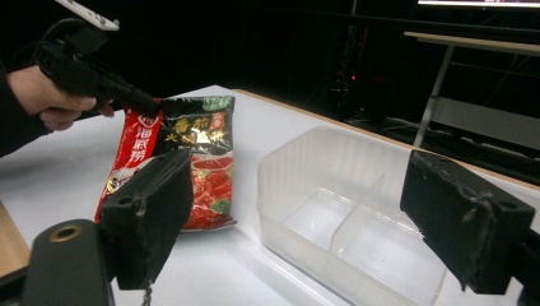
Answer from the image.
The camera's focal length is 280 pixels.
sensor-to-point (209, 251) distance: 285 millimeters
how much farther point (23, 79) is than point (116, 292): 64 millimeters
point-to-point distance point (227, 73)–point (116, 292): 1540 millimeters
Euclidean point (209, 251)–point (23, 79): 281 millimeters
estimated depth of point (375, 119): 2215 millimeters
